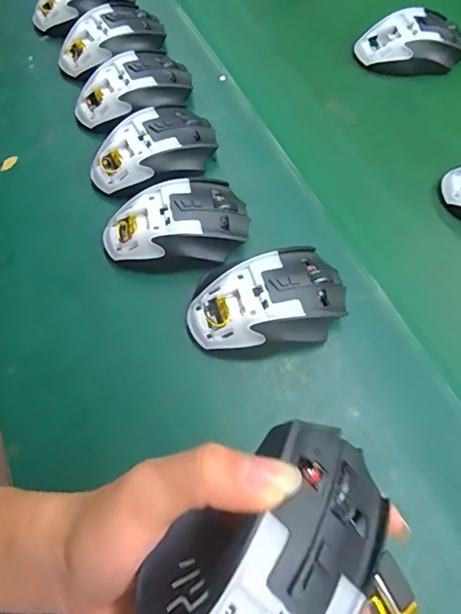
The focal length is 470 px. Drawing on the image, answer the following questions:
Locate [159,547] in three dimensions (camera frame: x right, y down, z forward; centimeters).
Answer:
(-2.9, 9.2, 20.0)

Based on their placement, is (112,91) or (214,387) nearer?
(214,387)

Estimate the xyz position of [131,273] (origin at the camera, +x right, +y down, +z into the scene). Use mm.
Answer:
(-81, -29, 379)

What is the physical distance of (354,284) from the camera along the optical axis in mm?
393

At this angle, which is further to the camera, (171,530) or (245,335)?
(245,335)

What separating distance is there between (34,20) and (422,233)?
0.474 meters

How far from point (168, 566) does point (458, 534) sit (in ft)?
0.706

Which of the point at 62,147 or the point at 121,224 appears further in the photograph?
the point at 62,147

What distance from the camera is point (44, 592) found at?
22.4 cm

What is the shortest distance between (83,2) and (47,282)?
1.069ft

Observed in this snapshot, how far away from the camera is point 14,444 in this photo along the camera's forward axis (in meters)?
0.317

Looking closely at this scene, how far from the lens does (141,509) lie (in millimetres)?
191

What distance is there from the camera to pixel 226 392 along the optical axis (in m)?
0.346

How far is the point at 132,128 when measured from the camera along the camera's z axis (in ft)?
1.288

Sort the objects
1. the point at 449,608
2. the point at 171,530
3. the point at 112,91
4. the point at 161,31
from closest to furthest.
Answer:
1. the point at 171,530
2. the point at 449,608
3. the point at 112,91
4. the point at 161,31

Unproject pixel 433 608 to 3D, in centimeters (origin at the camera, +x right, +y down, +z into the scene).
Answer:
(11.5, 17.0, 31.8)

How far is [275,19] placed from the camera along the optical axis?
52.1 cm

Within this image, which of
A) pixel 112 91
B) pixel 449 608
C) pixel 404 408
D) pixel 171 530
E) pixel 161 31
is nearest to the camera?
pixel 171 530

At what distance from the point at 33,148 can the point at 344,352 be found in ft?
1.089

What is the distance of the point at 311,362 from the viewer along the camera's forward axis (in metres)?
0.364

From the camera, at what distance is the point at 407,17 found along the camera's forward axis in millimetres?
479

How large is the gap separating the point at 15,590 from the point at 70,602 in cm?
3.5

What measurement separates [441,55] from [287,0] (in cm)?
19.5
